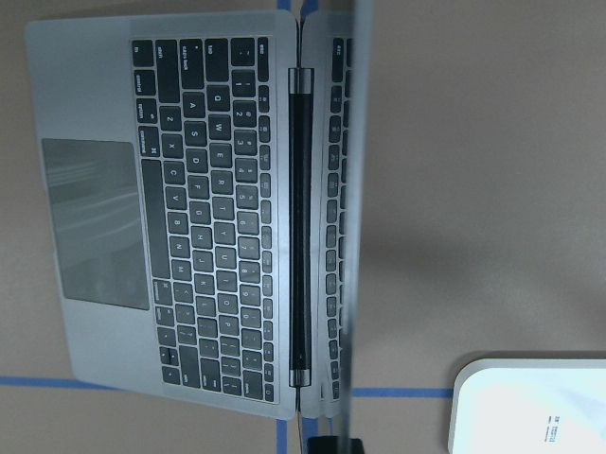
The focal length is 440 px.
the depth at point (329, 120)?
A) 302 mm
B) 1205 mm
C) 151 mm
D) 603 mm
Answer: A)
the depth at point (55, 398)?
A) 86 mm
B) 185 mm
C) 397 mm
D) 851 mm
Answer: C)
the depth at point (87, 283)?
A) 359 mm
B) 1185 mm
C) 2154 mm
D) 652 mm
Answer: A)
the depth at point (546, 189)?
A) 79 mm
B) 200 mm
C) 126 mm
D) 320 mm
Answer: D)
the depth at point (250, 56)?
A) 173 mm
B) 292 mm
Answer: B)
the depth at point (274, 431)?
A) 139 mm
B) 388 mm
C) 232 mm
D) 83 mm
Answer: B)
